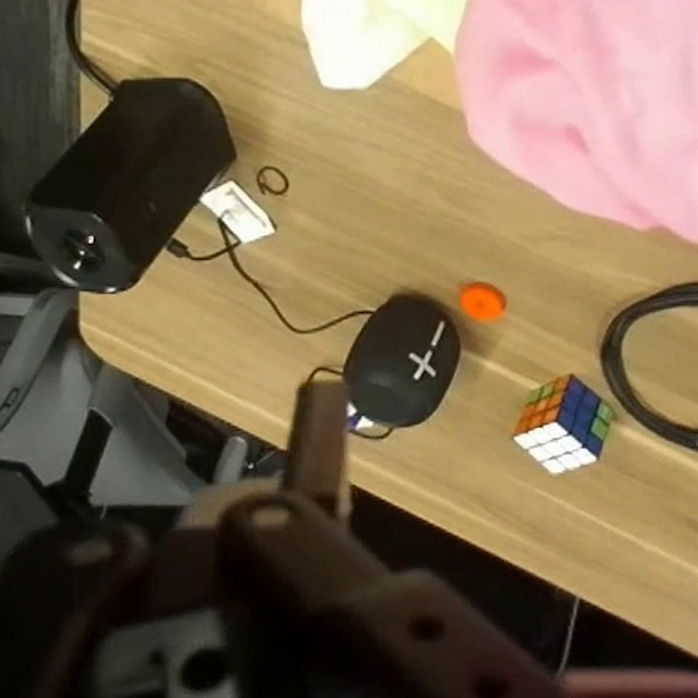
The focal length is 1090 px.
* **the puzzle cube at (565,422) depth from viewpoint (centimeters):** 99
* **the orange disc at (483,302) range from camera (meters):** 0.98
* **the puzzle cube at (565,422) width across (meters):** 0.08
